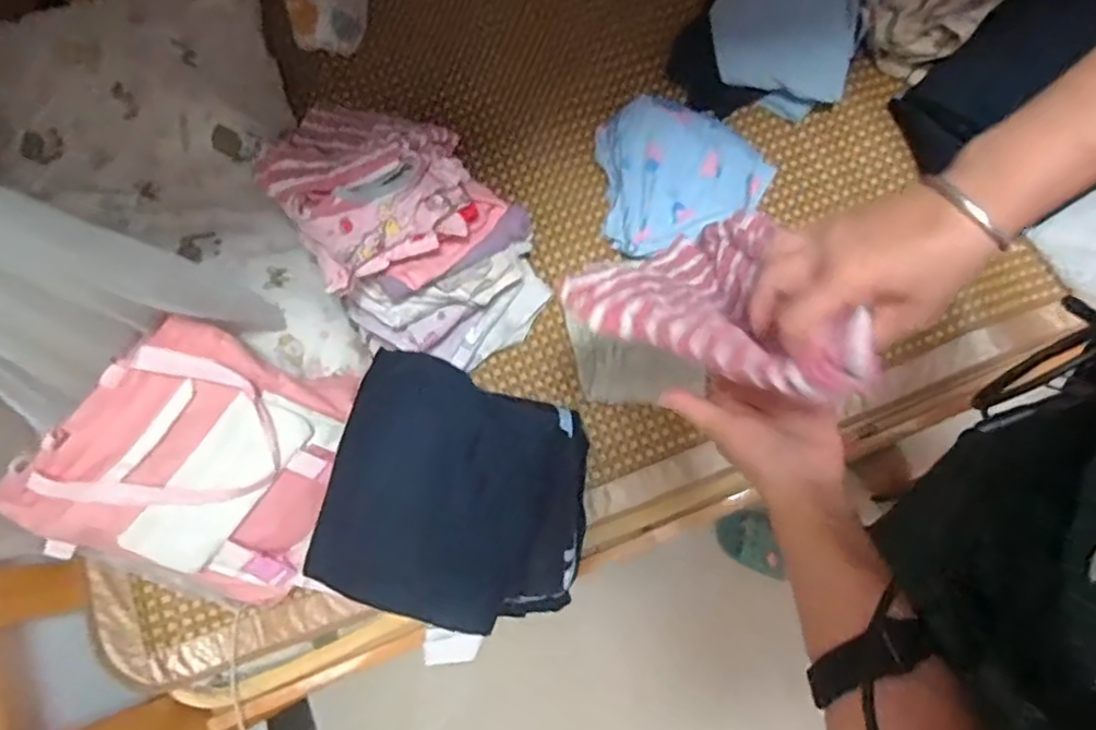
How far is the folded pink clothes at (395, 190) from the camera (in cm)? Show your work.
Endpoints: (318, 108), (432, 283)
Actual size: about 24.2 cm
Apparent size = sqrt((432 - 318)^2 + (283 - 108)^2) = 209 px
Focal length: about 660 px
Depth = focal length * actual size / apparent size = 660 * 24.2 / 209 = 76.4 cm
